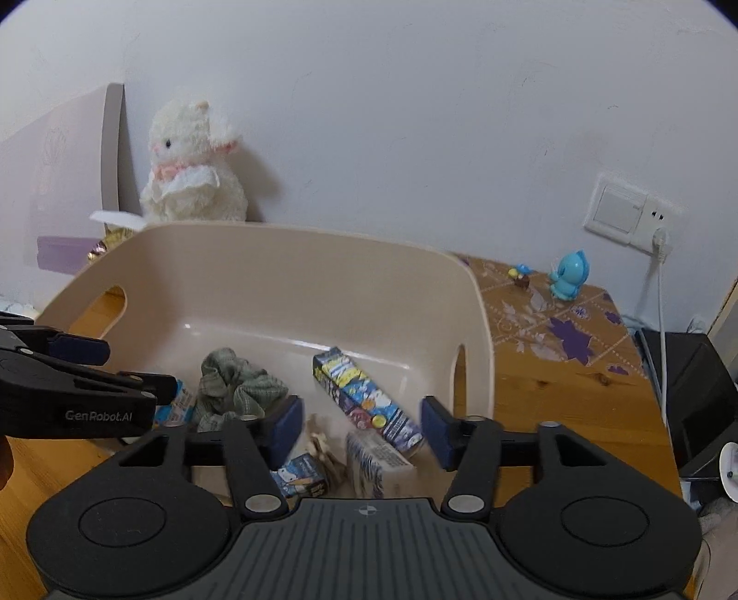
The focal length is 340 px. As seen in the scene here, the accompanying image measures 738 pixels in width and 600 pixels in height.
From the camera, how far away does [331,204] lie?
0.498 metres

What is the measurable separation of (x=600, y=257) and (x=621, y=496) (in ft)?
1.710

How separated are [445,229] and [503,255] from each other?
97 mm

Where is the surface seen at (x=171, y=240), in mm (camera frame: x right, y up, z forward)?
(-181, 79, 281)

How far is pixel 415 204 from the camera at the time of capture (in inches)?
18.52

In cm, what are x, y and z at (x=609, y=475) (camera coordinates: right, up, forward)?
(5.4, -3.3, 5.7)

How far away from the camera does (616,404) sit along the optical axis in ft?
0.953

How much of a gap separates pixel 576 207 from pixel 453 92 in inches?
9.25

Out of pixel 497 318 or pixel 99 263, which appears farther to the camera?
pixel 497 318

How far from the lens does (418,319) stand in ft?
0.931

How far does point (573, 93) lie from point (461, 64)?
153 mm

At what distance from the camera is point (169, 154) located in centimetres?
36.9

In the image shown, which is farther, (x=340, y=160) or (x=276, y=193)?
(x=276, y=193)

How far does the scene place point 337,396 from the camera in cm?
27.5

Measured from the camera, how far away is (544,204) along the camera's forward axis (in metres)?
0.420

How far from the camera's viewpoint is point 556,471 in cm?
6.3

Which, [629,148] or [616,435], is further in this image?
[629,148]

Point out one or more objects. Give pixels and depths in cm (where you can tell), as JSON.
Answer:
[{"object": "patterned cloth", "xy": [554, 323], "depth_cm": 38.7}, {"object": "small blurred box", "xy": [374, 466]}, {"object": "white plush lamb", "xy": [192, 171], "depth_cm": 38.2}, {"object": "green scrunchie", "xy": [235, 388], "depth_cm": 25.0}, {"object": "wall socket", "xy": [623, 215], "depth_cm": 38.5}, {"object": "long colourful cartoon box", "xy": [365, 397], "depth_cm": 26.0}]
